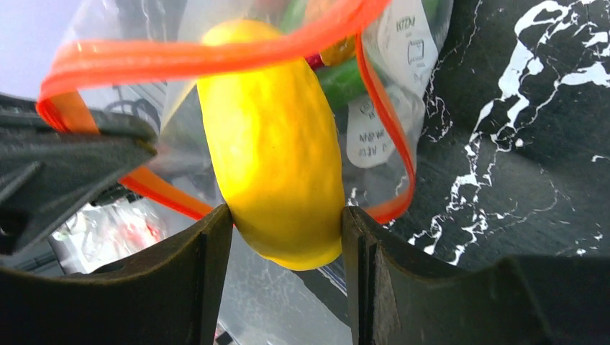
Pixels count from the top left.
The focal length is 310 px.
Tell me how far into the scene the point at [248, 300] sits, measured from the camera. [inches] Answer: 21.6 in
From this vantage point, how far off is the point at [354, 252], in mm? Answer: 117 mm
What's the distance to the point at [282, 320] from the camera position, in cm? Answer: 48.4 cm
